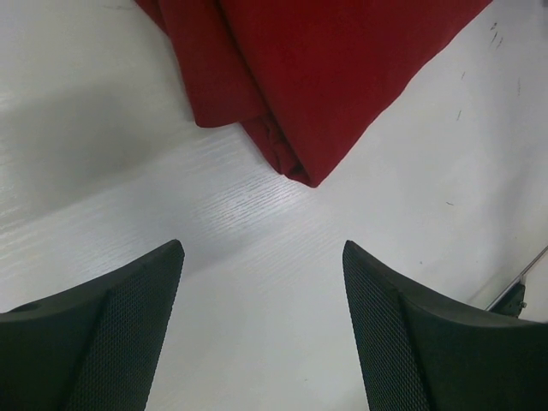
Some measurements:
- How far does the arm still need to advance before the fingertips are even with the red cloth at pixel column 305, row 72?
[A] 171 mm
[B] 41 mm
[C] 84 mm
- C
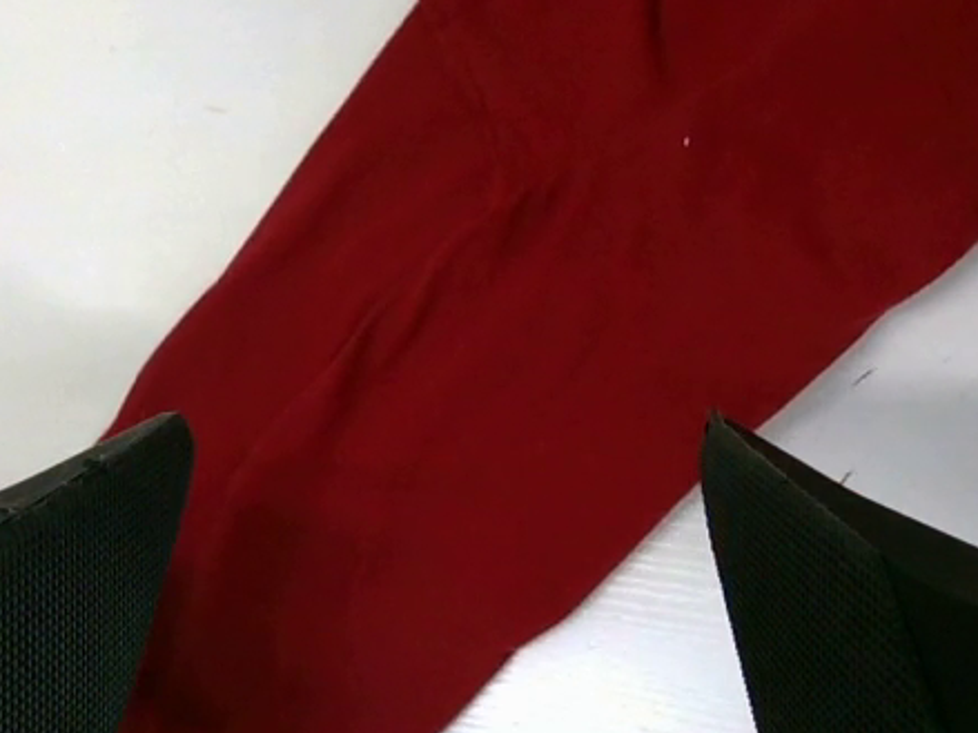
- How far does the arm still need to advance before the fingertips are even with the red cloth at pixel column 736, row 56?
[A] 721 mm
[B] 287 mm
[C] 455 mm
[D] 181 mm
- D
